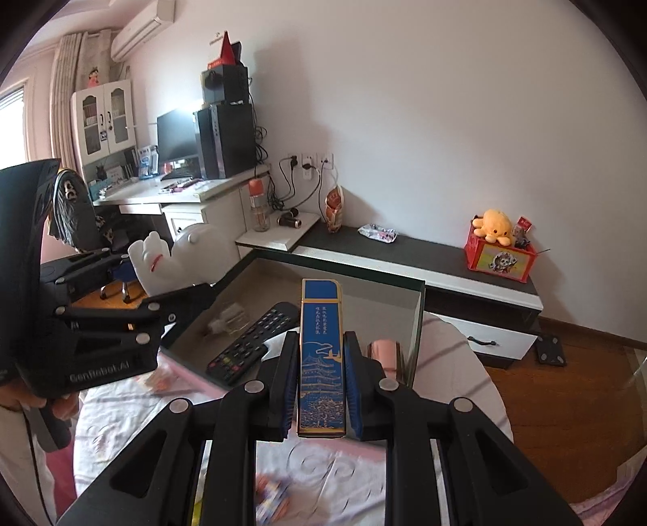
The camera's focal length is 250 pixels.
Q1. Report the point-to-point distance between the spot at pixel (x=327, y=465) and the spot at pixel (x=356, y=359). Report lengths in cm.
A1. approximately 17.8cm

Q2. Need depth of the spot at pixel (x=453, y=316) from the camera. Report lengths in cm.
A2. approximately 91.6cm

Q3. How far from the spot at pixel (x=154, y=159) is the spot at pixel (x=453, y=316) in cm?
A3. approximately 226.5cm

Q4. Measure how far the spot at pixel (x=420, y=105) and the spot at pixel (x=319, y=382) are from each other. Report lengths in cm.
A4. approximately 118.4cm

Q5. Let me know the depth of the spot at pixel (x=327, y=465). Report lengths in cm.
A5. approximately 18.9cm

